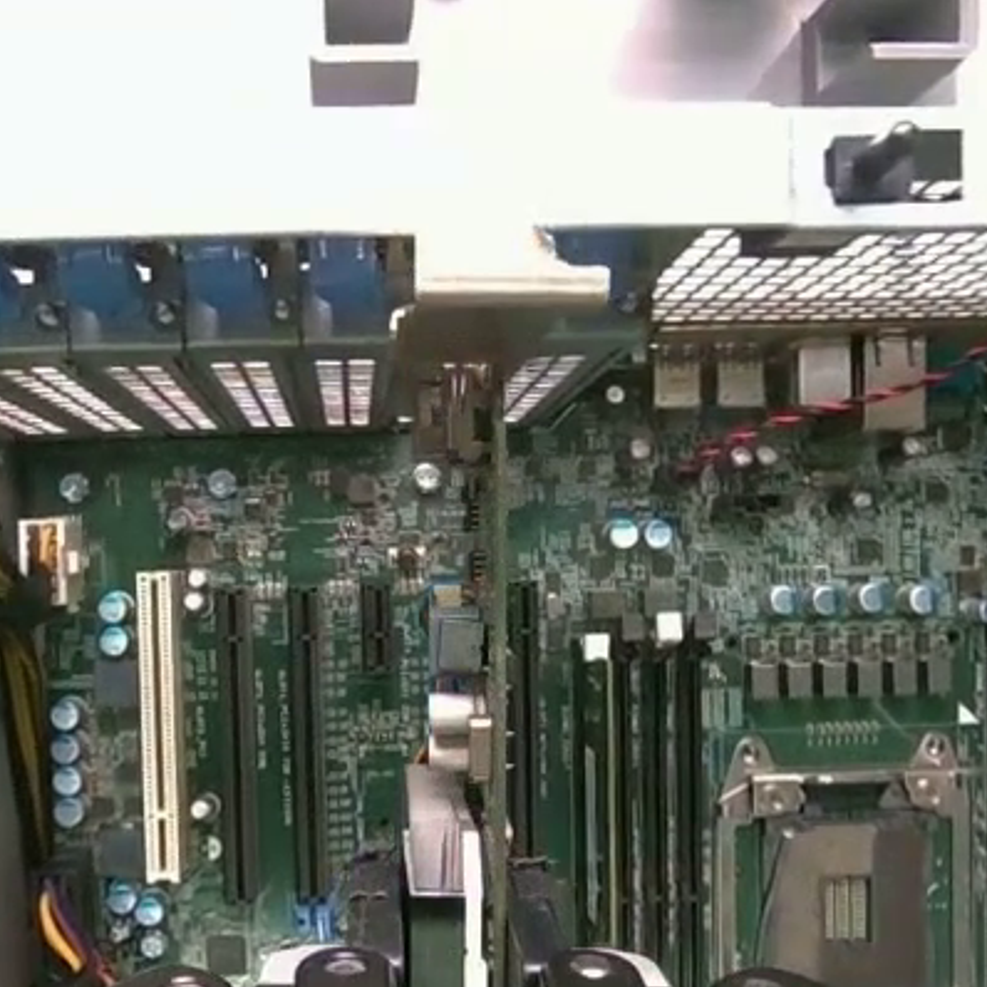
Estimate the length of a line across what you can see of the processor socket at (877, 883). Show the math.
Real span ≈ 7.8 cm
Endpoints: (715, 886), (970, 882)
Span in pixels = sqrt((970 - 715)^2 + (886 - 882)^2) = 255 px
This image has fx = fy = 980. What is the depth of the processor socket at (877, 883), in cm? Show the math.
Depth = focal length * real span / span in pixels = 980 * 7.8 / 255 = 30.0 cm
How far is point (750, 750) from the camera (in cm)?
28.6
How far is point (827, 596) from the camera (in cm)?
27.9
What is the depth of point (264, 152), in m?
0.129
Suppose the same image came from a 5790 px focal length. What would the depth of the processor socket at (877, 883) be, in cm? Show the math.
Depth = focal length * real span / span in pixels = 5790 * 7.8 / 255 = 177.1 cm
